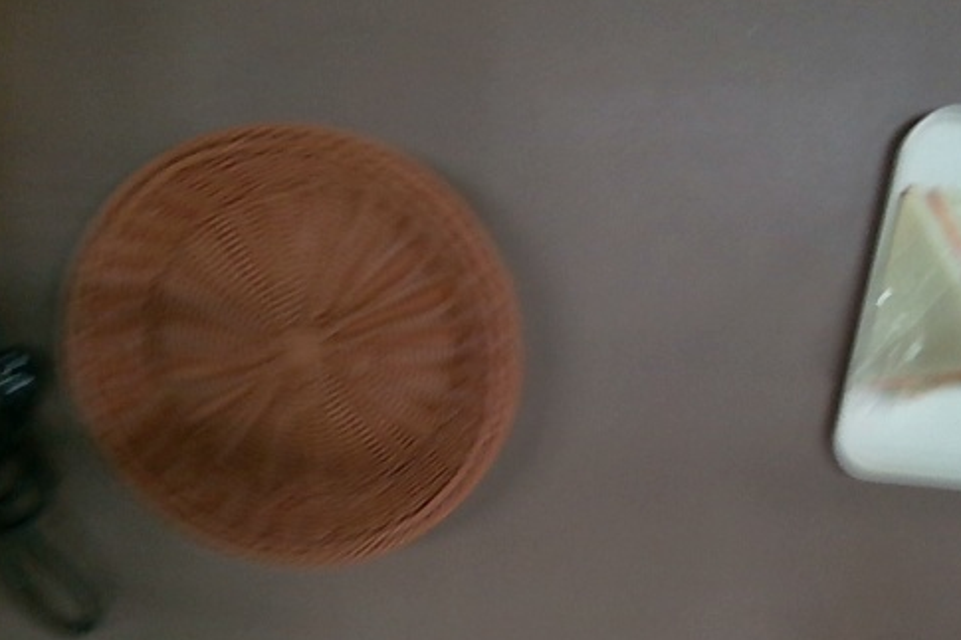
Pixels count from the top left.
### How broad is the basket at (296,341) (inches)?
Approx. 11.8 in.

